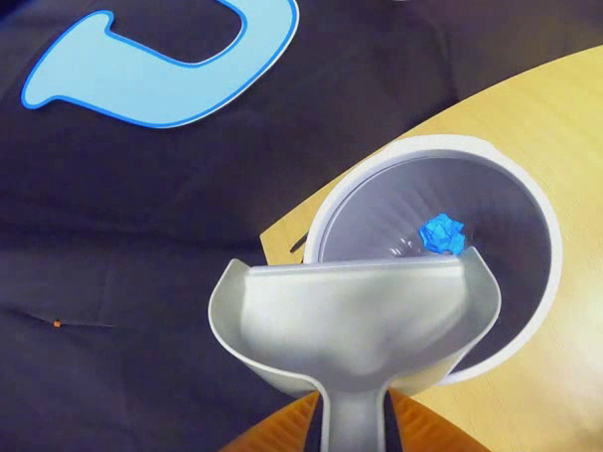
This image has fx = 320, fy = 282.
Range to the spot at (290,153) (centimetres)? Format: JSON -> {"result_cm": 56}
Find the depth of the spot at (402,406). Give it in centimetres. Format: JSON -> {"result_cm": 10}
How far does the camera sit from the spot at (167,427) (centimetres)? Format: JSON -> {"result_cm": 49}
